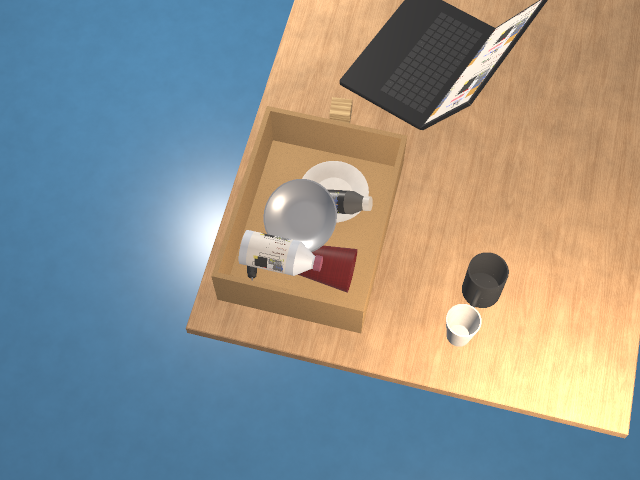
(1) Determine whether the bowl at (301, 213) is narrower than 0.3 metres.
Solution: Yes.
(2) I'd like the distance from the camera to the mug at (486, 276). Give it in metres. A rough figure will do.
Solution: 2.0 metres.
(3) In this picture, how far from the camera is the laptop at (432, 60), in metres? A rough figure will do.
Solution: 2.2 metres.
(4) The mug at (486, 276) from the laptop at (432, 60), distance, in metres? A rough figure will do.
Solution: 0.5 metres.
